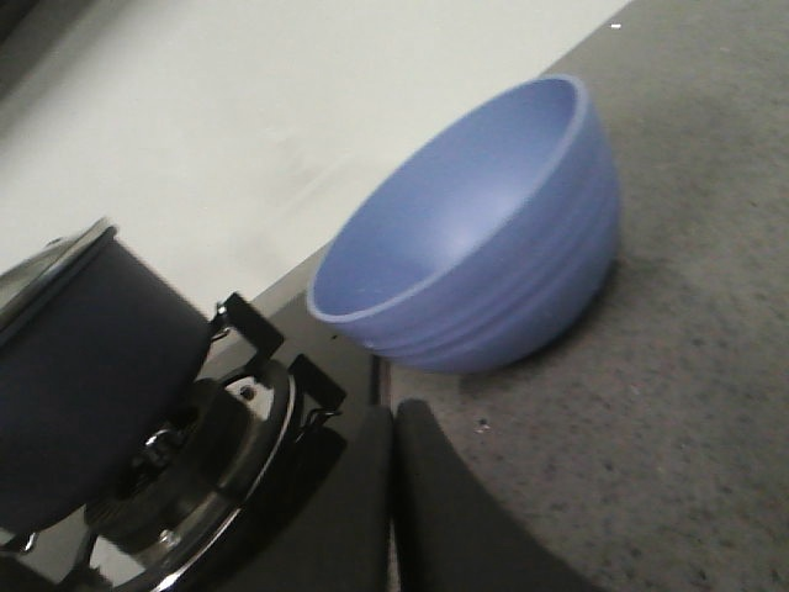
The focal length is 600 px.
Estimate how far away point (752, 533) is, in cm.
15.1
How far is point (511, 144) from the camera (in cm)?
31.5
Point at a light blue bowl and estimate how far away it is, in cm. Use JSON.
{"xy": [441, 228], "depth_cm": 33.7}
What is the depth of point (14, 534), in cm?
31.4
